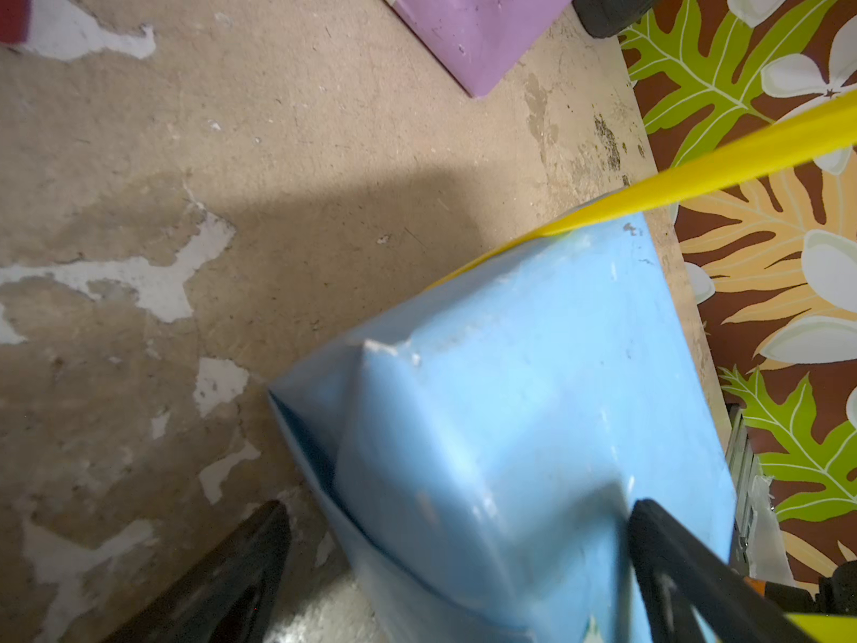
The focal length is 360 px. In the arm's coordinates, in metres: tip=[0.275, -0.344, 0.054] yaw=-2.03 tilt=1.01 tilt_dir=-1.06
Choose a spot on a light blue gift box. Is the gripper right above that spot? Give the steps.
Light blue gift box: pixel (508, 400)
Where the gripper would land: (463, 522)
Offset right in the image ≈ -0.016 m, ignoring height (the point only appears right of the landing spot because of the viewpoint)
Offset up in the image ≈ 0.027 m
Image right, in the arm's axes = (cos(yaw), sin(yaw)) = (cos(-2.03), sin(-2.03)) = (-0.443, -0.896)
Image up, in the arm's axes = (-sin(yaw), cos(yaw)) = (0.896, -0.443)
Move = offset right × image right + offset up × image up = -0.016 × (-0.443, -0.896) + 0.027 × (0.896, -0.443) = (0.031, 0.002) m
Goal = tip + move = (0.275, -0.344) + (0.031, 0.002) = (0.306, -0.342) m
Distance to move = √(0.031² + 0.002²) = 0.031 m
Lined up (within 0.02 m)? 0.031 ≥ 0.02, so no
